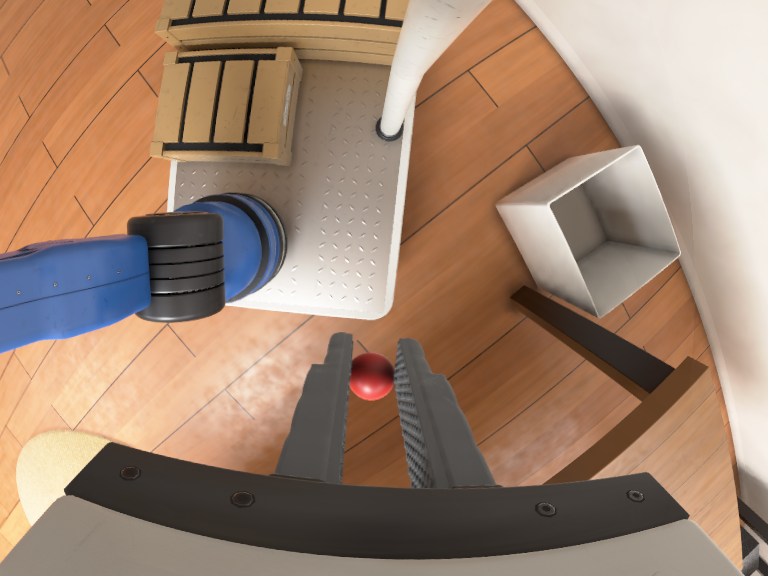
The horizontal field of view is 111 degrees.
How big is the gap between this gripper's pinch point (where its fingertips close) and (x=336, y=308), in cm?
66.5

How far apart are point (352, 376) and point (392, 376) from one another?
21 millimetres

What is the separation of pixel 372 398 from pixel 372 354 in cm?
2.3

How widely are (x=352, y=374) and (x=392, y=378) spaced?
0.021 m

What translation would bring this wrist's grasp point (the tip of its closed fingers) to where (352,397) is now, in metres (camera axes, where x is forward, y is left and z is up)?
(0.994, 0.093, -0.305)

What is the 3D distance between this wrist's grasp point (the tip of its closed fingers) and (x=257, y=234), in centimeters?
50.4

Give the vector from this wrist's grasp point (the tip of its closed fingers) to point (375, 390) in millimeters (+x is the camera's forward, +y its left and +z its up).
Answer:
(-7, -1, -16)

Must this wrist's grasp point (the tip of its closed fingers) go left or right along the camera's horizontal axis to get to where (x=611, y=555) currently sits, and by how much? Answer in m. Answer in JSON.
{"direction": "right", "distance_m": 0.046}

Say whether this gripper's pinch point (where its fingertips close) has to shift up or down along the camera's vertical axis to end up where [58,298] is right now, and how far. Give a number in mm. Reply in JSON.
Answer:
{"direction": "up", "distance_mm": 26}

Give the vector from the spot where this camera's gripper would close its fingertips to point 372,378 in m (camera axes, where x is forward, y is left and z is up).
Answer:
(-0.008, 0.001, -0.010)

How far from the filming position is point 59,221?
1.033 meters

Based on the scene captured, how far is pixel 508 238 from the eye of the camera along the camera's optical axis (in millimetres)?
1121

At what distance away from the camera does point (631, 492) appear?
69 millimetres

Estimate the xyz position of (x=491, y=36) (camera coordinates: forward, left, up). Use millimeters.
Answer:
(993, -323, 755)

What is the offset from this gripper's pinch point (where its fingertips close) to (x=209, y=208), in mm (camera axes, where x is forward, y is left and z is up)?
(354, 263, 158)

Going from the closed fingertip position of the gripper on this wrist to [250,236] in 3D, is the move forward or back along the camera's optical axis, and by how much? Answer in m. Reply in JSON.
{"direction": "forward", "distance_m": 0.415}

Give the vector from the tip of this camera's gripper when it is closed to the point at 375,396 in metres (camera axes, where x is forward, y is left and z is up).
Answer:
(-0.004, -0.001, -0.020)

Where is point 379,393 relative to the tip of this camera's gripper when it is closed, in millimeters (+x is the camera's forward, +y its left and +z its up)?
(-5, -3, -19)

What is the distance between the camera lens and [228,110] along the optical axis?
0.646 meters

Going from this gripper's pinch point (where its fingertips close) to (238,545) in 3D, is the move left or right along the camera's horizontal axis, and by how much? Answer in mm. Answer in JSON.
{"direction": "left", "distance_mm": 18}
